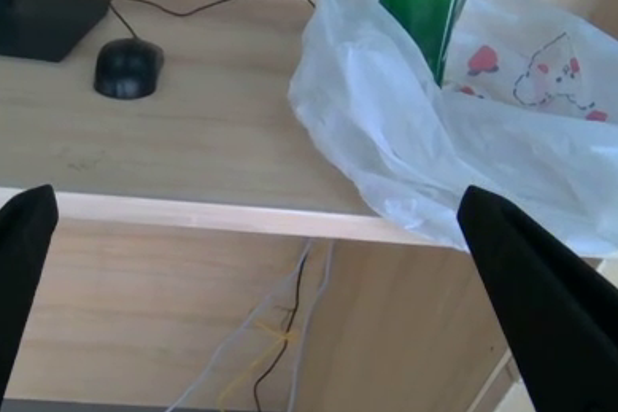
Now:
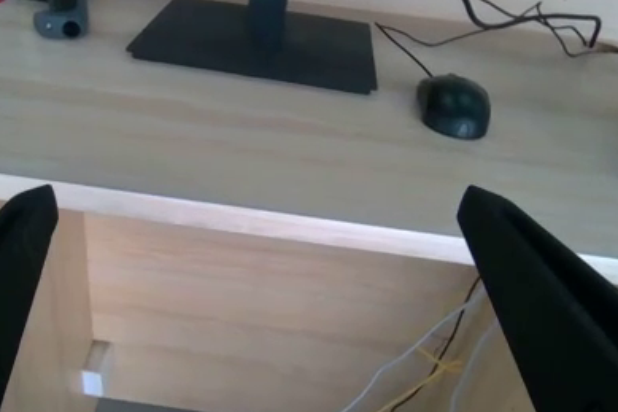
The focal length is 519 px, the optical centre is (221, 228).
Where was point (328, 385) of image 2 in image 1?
[192, 366]
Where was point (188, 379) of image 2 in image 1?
[55, 369]
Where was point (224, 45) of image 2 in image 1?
out of view
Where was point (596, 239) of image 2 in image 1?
[183, 184]
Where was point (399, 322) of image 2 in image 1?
[245, 297]
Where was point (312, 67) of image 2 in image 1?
[16, 38]
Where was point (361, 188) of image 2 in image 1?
out of view
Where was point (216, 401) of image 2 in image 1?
[88, 389]
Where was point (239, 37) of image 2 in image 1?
out of view
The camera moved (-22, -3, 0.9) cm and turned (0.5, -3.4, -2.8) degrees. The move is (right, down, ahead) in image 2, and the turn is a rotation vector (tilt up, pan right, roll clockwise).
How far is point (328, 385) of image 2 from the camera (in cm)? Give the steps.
Match in image 1: (192, 366)
Lens distortion: small
With the camera's turn undone = (192, 366) rotated by (-0.5, 3.4, 2.8) degrees = (216, 370)
Parallax in x = 216 - 328 = -112 px
Pixels from centre = 216 - 221 = -5 px
Depth = (focal length * move right - pixels from centre * move ahead) / parallax = (519 * (-22) - (-5) * 0.9) / (-112) = (-11418 - (-4.5)) / (-112) = -11413.5 / (-112) = 101.9 cm
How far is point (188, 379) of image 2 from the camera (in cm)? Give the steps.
Match in image 1: (55, 369)
Lens distortion: small
With the camera's turn undone = (55, 369) rotated by (-0.5, 3.4, 2.8) degrees = (81, 364)
Parallax in x = 81 - 188 = -107 px
Pixels from centre = 81 - 221 = -140 px
Depth = (focal length * move right - pixels from centre * move ahead) / parallax = (519 * (-22) - (-140) * 0.9) / (-107) = (-11418 - (-126)) / (-107) = -11292 / (-107) = 105.5 cm
